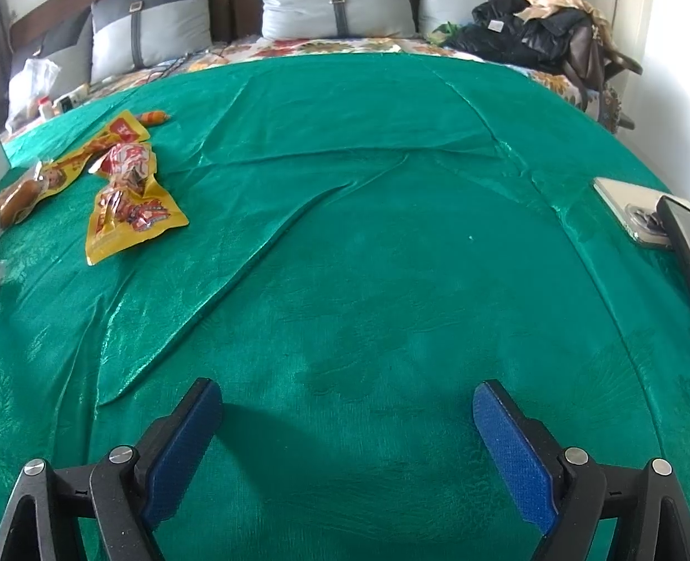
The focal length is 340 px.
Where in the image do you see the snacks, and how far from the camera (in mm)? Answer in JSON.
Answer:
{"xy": [131, 200], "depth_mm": 174}

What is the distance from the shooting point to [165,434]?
0.241ft

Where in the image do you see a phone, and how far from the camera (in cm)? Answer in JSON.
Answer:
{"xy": [631, 206], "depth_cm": 18.5}

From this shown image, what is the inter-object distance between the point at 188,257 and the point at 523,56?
114.4cm

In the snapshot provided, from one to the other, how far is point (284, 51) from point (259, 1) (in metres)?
0.451

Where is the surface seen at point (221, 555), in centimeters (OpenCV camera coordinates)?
(-3.9, 8.5, 7.6)

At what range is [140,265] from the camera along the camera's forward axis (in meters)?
0.160

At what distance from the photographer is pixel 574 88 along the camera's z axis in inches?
29.79

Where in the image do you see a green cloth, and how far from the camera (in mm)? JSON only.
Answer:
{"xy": [375, 256], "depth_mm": 159}

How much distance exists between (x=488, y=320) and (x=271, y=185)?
14.4cm

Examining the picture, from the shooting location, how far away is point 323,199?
0.189m

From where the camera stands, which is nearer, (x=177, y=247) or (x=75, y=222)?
(x=177, y=247)

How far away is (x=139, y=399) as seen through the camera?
0.111 metres

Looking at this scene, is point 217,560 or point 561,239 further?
point 561,239

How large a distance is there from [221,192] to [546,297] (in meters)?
0.191

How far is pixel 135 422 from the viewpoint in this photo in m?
0.105

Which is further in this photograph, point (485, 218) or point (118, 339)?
point (485, 218)

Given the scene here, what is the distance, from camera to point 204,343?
0.425 ft

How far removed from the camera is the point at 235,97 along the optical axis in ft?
1.082

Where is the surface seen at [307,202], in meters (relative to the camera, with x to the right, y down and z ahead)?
(-0.021, -0.044, 0.187)
